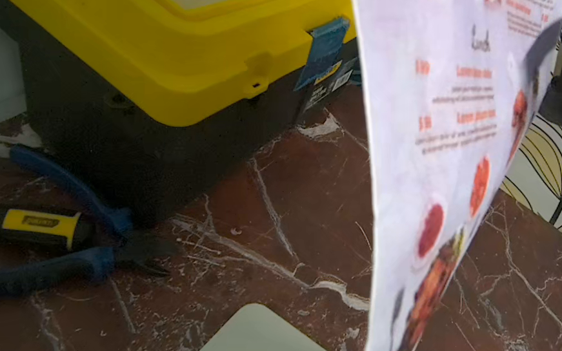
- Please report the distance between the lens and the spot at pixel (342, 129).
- 56.1 cm
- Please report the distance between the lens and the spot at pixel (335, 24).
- 38.9 cm
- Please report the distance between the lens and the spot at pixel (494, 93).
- 10.8 cm
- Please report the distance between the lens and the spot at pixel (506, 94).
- 11.6 cm
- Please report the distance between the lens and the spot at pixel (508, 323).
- 43.2 cm
